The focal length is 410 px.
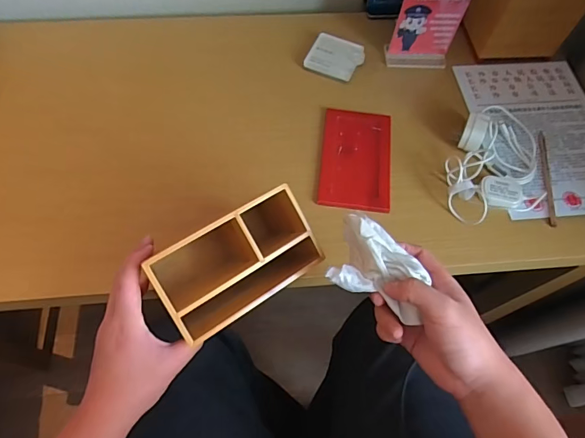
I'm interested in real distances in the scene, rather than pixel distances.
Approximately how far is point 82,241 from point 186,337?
10.59 inches

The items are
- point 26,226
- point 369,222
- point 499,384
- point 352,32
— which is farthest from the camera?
point 352,32

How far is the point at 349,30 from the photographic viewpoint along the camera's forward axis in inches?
27.53

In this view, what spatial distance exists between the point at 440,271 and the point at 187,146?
0.422 meters

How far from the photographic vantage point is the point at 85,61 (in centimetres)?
67.9

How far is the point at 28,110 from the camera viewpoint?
61.1 centimetres

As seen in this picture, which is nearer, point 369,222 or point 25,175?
point 369,222

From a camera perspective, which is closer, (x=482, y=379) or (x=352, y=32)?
(x=482, y=379)

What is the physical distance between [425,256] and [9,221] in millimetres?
527

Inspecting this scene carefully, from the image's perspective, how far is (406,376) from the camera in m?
0.451

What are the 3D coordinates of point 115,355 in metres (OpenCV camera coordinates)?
(-0.155, 0.119, 0.356)

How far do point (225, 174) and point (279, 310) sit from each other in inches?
17.92

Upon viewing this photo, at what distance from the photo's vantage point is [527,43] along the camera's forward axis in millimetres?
638

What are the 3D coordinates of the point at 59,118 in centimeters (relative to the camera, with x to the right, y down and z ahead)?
(-35.1, -15.1, 61.6)

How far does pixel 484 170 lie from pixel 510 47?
0.218m

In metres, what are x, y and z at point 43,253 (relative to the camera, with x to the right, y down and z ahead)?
(-0.323, 0.045, 0.531)

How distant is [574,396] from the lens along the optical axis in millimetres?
953

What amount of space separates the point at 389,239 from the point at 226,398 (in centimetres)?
25.5

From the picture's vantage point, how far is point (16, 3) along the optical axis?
2.189ft

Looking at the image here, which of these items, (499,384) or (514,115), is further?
(514,115)

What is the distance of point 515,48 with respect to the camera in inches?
25.28

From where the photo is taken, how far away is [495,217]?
1.856 feet

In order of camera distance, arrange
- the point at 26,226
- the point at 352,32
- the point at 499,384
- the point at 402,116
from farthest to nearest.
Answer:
the point at 352,32
the point at 402,116
the point at 26,226
the point at 499,384
